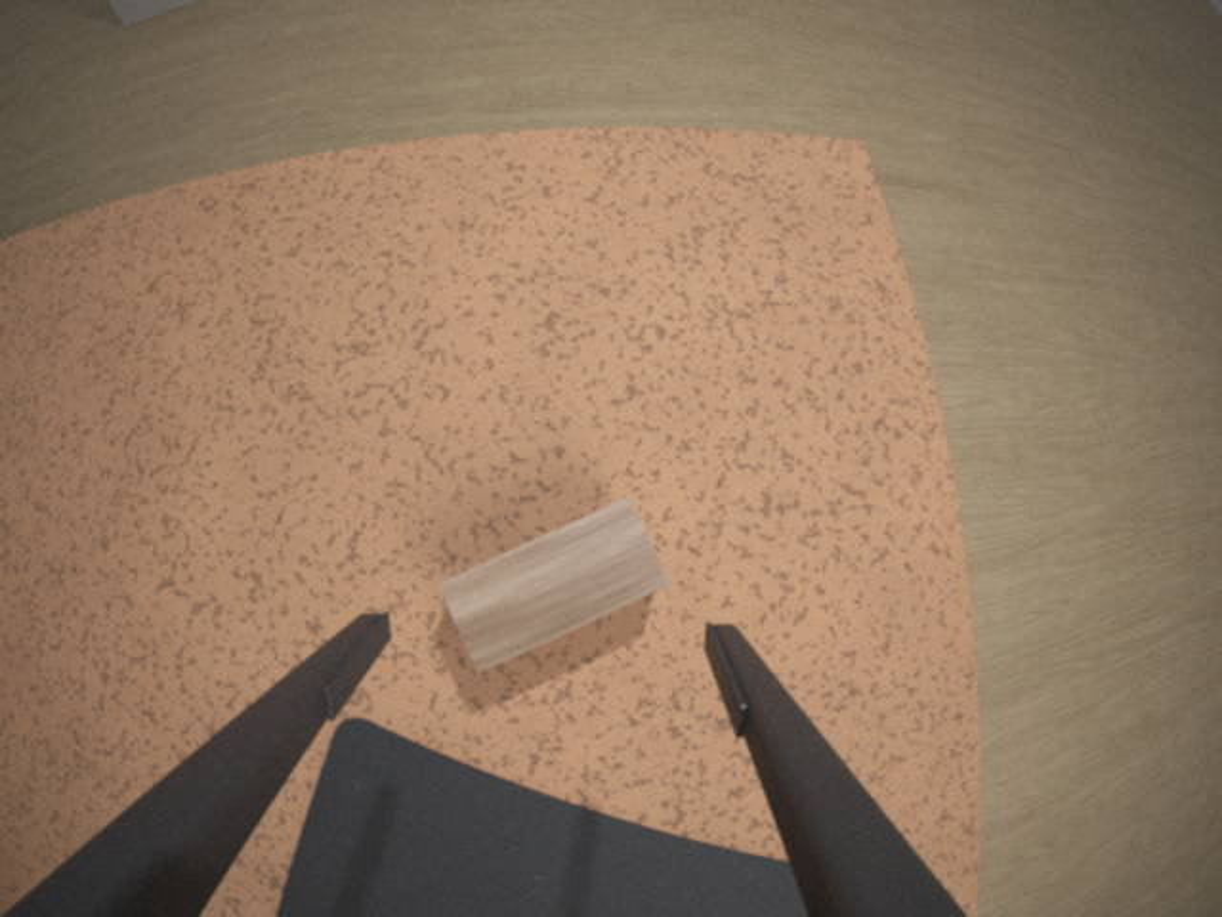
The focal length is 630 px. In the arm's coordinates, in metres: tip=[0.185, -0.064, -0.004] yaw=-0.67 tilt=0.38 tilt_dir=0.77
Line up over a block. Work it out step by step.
Block: at (552, 585)
Going straight down, the gripper lands at: (550, 620)
Gap right in the image ≈ 0.001 m
Gap up in the image ≈ 0.012 m
Image right, in the arm's axes = (cos(yaw), sin(yaw)) = (cos(-0.67), sin(-0.67)) = (0.784, -0.621)
Image up, in the arm's axes = (-sin(yaw), cos(yaw)) = (0.621, 0.784)
Move = gap right × image right + gap up × image up = 0.001 × (0.784, -0.621) + 0.012 × (0.621, 0.784) = (0.008, 0.009) m
Target = tip + move = (0.185, -0.064) + (0.008, 0.009) = (0.193, -0.055) m
Length of the move = √(0.008² + 0.009²) = 0.012 m
Lined up before moving (within 0.02 m)? 0.012 < 0.02, so yes
